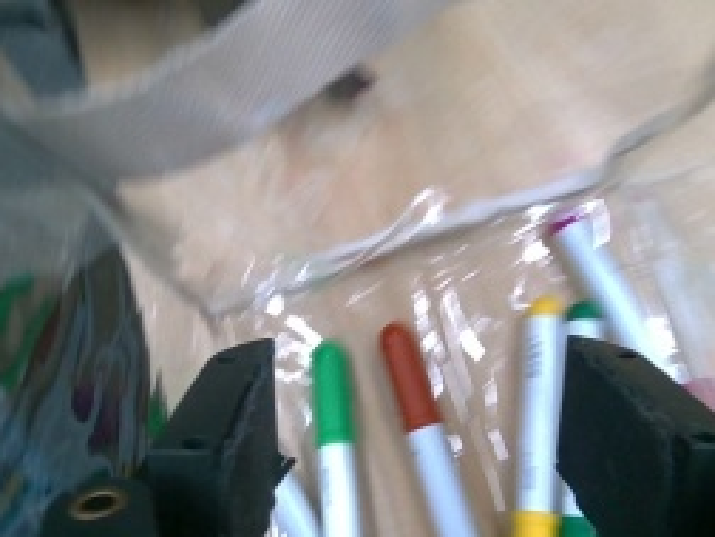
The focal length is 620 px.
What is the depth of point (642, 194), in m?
0.285
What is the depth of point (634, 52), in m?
0.304
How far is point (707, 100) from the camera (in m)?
0.294
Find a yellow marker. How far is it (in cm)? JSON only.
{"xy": [537, 521], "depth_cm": 23.8}
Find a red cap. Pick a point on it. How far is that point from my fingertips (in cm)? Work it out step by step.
Where the fingertips would meet: at (416, 376), depth ≈ 11.2 cm
Red cap: at (401, 348), depth ≈ 26.3 cm
Ahead = object depth - fingertip depth = 26.3 - 11.2 = 15.1 cm
Right of the fingertips ≈ 0.5 cm
Down from the fingertips ≈ -0.3 cm
Total distance = √(ahead² + right² + down²) = √(15.1² + 0.5² + (-0.3)²) = 15.1 cm
